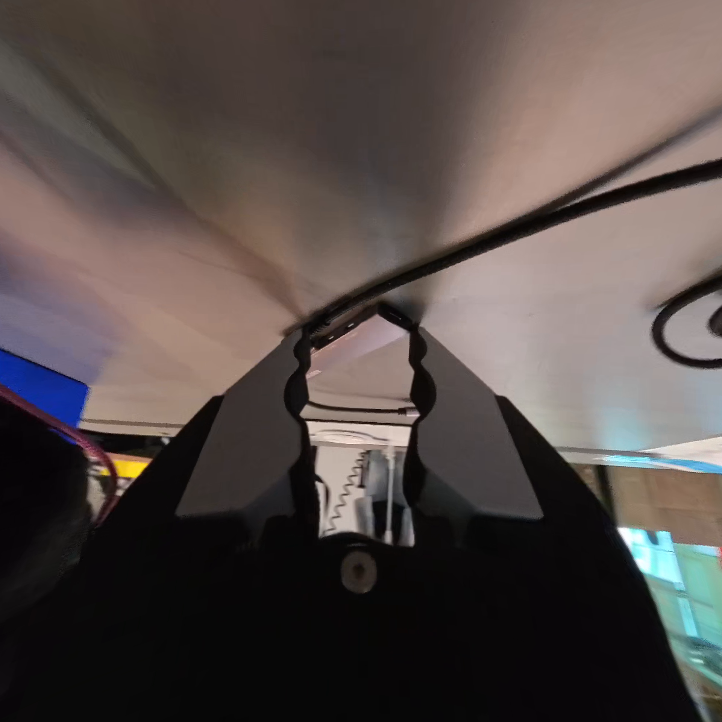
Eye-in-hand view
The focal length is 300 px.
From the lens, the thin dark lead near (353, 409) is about 33.1 centimetres away.
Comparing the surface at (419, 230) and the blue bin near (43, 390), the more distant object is the blue bin near (43, 390).
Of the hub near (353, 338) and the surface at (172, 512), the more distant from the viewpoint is the hub near (353, 338).
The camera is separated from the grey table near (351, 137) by 7.5 centimetres.
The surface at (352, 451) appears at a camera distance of 459.1 centimetres.
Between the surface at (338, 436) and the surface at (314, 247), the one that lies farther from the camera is the surface at (338, 436).
